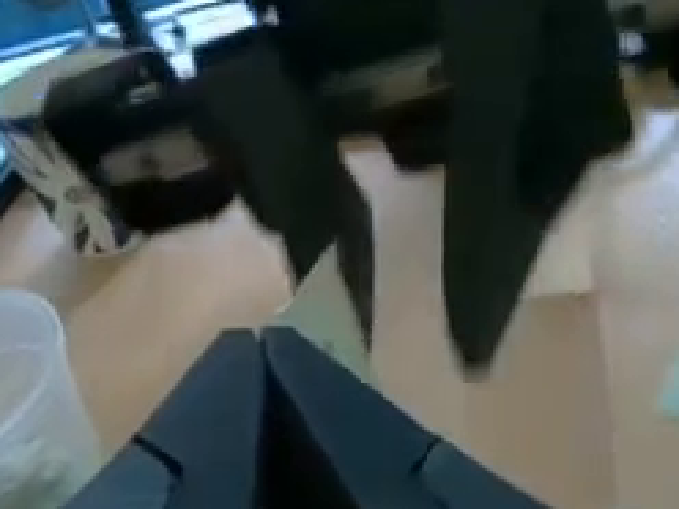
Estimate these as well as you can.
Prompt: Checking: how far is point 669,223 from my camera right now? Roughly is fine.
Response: 434 mm or so.

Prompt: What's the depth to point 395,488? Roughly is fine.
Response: That's 69 mm.

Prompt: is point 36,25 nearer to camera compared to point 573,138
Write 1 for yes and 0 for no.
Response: 0

